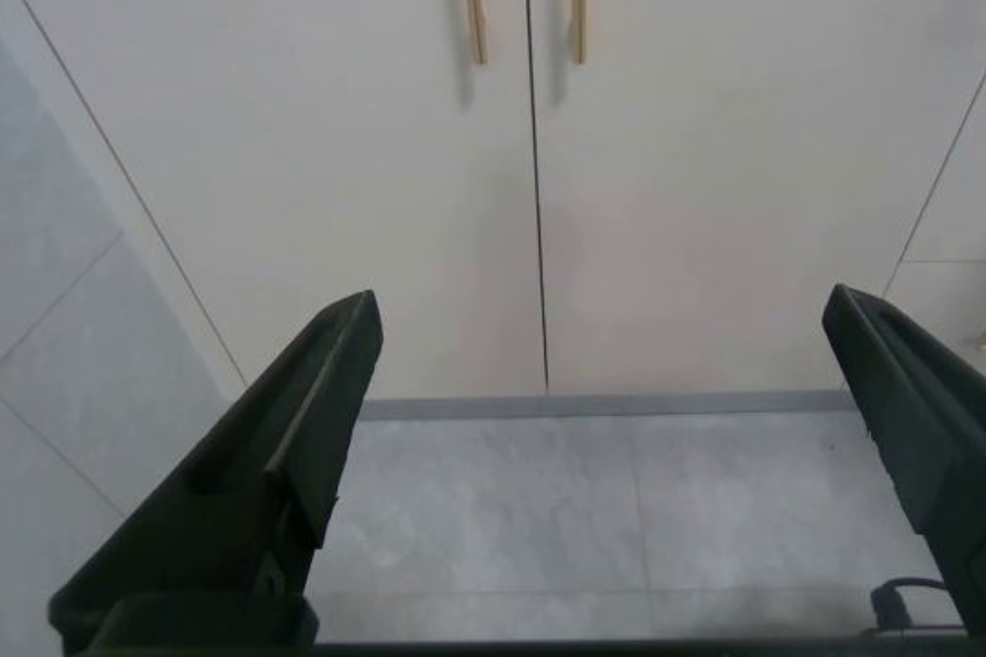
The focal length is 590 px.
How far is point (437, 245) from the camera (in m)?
0.666
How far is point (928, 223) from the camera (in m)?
0.670
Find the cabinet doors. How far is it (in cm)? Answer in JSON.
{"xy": [711, 183], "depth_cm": 62.4}
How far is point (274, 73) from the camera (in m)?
0.527
